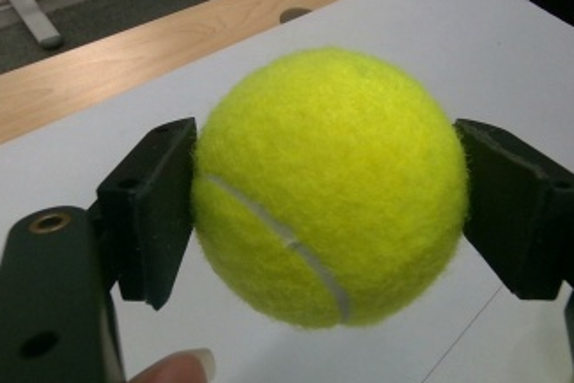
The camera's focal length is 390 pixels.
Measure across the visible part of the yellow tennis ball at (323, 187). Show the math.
Actual span ~ 6.7 cm
Edges: (193, 187), (466, 187)
Span in the image = 466 - 193 = 273 px
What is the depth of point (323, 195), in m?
0.08
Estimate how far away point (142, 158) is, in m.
0.09
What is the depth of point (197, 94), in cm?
32.1
